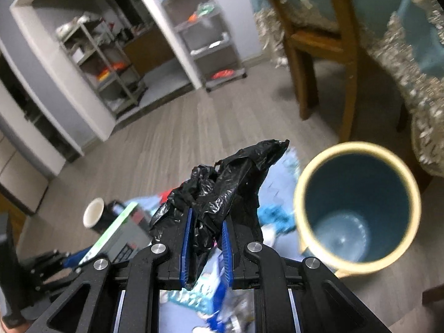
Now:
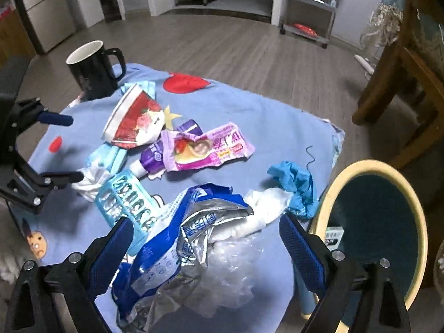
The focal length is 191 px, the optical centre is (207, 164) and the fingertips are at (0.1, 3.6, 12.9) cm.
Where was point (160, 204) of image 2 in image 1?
[208, 275]
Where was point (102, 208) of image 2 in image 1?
[176, 301]
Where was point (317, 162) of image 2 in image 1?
[281, 190]
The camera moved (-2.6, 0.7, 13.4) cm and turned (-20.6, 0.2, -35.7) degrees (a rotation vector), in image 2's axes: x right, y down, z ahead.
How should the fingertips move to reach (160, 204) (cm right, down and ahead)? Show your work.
In image 1: (208, 275)
Lens distortion: too large to triangulate
Depth ≈ 23.0 cm
Right of the camera ≈ -5.9 cm
Down from the camera ≈ 4.9 cm
Offset = (right, down, depth) - fingertips = (-5.9, 4.9, 23.0) - (0.1, 3.6, 12.9) = (-6.0, 1.3, 10.1) cm
Would the fingertips close on that exact spot? no
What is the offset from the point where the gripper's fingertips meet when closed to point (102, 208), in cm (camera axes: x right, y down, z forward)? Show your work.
In image 1: (176, 301)
Lens distortion: too large to triangulate
Depth ≈ 22.1 cm
Right of the camera ≈ -13.9 cm
Down from the camera ≈ 5.8 cm
Offset = (right, down, depth) - fingertips = (-13.9, 5.8, 22.1) - (0.1, 3.6, 12.9) = (-14.0, 2.2, 9.2) cm
Would the fingertips close on that exact spot? no
